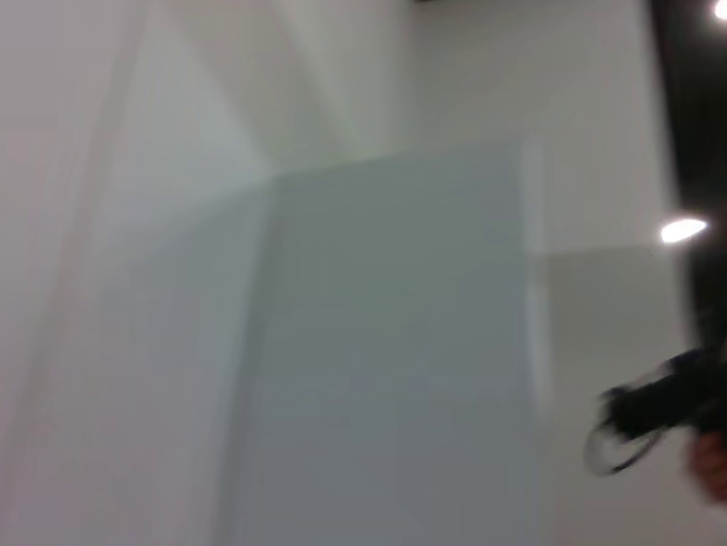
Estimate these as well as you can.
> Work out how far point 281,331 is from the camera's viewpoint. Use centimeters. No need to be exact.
105 cm.
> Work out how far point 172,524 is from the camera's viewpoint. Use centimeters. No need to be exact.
85 cm.
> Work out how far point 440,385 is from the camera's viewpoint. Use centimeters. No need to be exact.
96 cm.
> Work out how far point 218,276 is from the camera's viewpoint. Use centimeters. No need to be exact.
101 cm.
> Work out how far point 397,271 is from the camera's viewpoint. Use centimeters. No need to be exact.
105 cm.
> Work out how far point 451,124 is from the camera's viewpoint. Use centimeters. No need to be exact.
261 cm.
